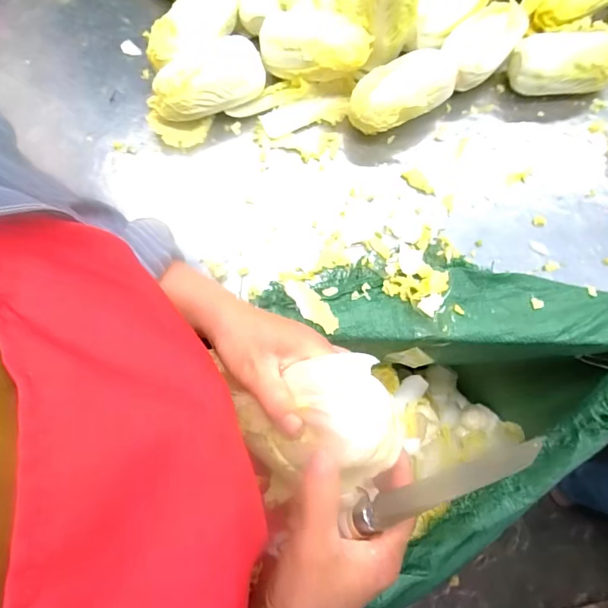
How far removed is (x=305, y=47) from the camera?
19.68 inches

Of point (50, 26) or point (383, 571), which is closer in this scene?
point (383, 571)

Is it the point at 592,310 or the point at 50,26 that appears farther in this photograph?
the point at 50,26

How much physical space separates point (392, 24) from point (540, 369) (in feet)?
1.570

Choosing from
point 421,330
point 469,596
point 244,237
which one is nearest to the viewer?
point 421,330

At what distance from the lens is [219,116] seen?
1.734ft

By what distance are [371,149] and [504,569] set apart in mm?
1071

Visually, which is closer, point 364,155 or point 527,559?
point 364,155

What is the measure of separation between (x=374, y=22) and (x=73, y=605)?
1.859ft

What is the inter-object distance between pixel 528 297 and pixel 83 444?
0.458 metres

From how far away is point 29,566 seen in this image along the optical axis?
12.3 centimetres

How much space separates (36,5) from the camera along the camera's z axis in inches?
22.59

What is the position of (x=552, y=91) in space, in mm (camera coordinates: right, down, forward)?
(319, -273, 563)

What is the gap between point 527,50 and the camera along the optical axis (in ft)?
1.808

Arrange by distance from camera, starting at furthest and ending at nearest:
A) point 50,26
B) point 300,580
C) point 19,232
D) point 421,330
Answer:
point 50,26, point 421,330, point 300,580, point 19,232

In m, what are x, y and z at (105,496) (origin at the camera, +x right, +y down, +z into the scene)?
(-0.067, 0.065, 0.147)

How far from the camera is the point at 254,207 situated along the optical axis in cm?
51.7

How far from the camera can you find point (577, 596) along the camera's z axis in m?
1.046

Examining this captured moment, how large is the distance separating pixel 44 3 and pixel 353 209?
493 millimetres

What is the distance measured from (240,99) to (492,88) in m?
0.336

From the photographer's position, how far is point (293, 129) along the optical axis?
1.781ft

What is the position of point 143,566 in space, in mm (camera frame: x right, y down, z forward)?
(-55, 90, 151)

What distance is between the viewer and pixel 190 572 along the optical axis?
0.550ft
